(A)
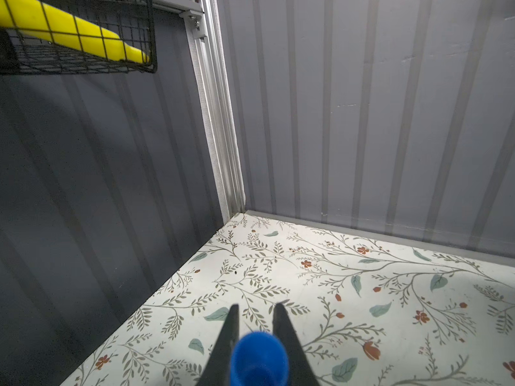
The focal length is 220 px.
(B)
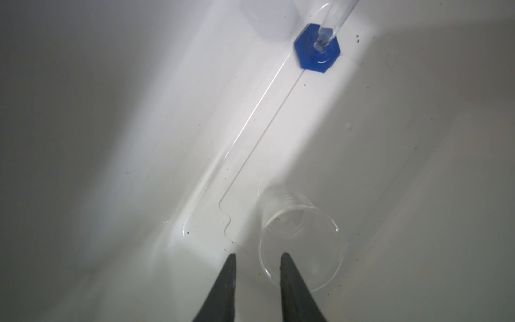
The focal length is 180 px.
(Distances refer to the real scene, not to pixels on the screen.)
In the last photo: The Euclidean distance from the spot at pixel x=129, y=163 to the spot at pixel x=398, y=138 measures 28 cm.
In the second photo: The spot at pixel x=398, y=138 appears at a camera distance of 18 cm.
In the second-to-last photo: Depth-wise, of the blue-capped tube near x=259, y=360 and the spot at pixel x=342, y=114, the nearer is the blue-capped tube near x=259, y=360.
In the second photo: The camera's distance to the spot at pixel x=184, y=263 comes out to 20 cm.
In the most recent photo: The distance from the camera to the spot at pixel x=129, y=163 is 19 cm.
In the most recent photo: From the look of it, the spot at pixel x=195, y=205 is 19 cm from the camera.
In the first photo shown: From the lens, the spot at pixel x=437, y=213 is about 34 cm away.
